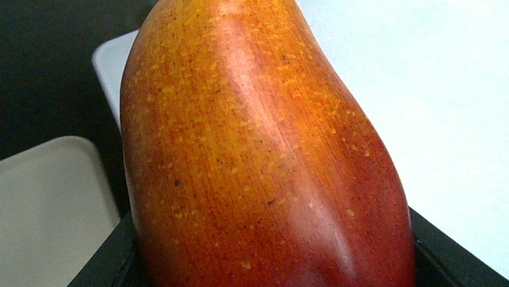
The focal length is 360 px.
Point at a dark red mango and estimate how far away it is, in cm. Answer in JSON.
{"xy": [262, 163], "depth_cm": 6.3}
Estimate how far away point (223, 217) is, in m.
0.061
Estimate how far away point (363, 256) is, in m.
0.062
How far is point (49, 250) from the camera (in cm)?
28.1
